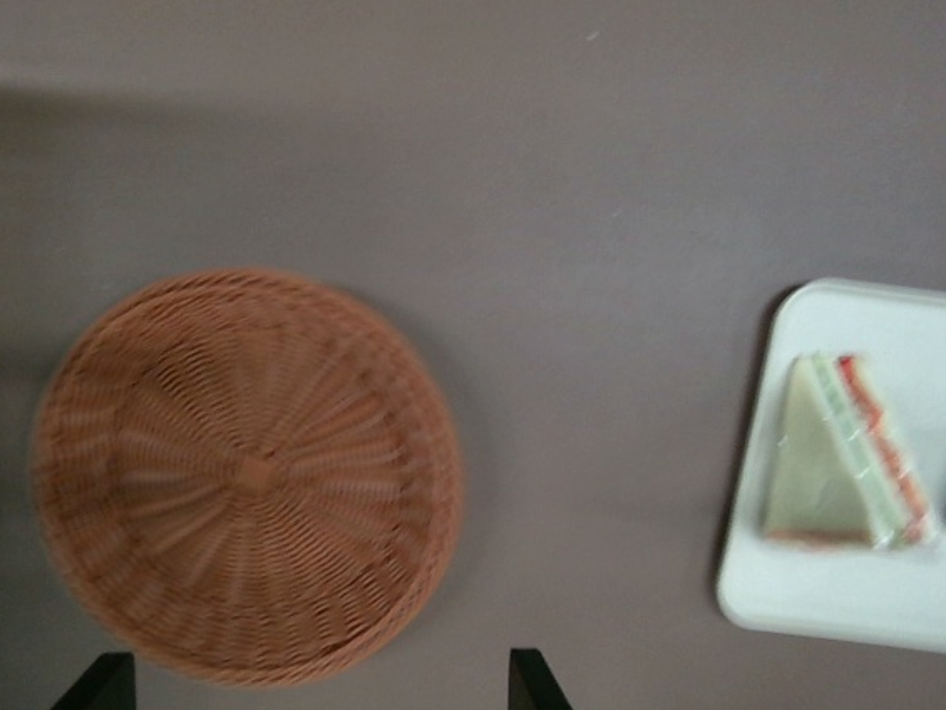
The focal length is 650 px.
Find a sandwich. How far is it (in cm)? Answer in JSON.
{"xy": [849, 459], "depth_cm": 47.2}
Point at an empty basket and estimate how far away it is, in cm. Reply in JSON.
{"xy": [246, 474], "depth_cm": 48.1}
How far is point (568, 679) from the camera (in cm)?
52.1
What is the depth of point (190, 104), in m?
0.46
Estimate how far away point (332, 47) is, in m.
0.45
